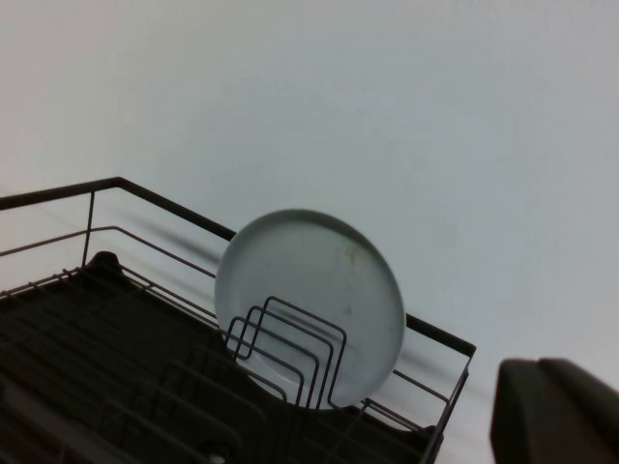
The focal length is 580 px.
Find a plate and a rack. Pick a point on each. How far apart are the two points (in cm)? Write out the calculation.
Plate: at (300, 256), depth ≈ 55.0 cm
Rack: at (121, 371), depth ≈ 52.0 cm
Offset across the image ≈ 18.7 cm
Depth offset = 55.0 − 52.0 = 3.0 cm
Distance = √(offset across the image² + depth offset²) = √(18.7² + 3.0²) = 18.9 cm
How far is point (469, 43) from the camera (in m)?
0.516
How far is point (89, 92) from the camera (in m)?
0.711
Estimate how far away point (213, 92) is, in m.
0.638
